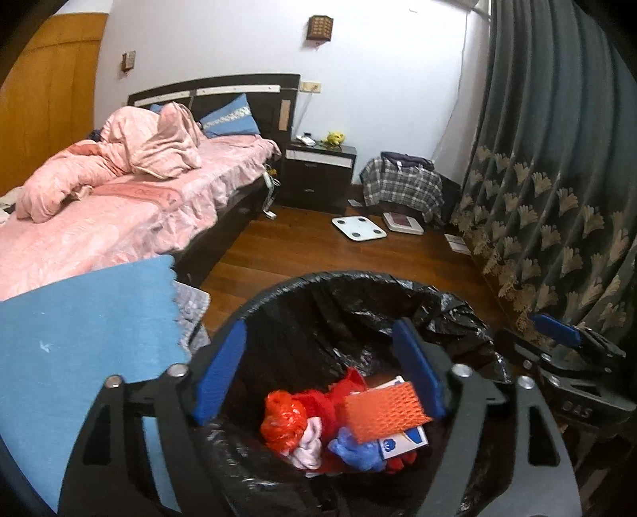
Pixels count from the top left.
Of pixel column 419, row 292 and pixel column 288, row 195, the more distant from the viewpoint is pixel column 288, row 195.
Of pixel column 442, row 177 and pixel column 283, row 394, the one sitting further away is pixel column 442, row 177.
Of the two, pixel column 150, row 109 and pixel column 218, row 372, the one nearest the camera is pixel column 218, row 372.
Seen from the camera, pixel column 328, row 242 lies at a depth of 1.46 m.
Going straight from pixel column 218, row 372 to pixel column 328, row 242 covers 1.39 m.
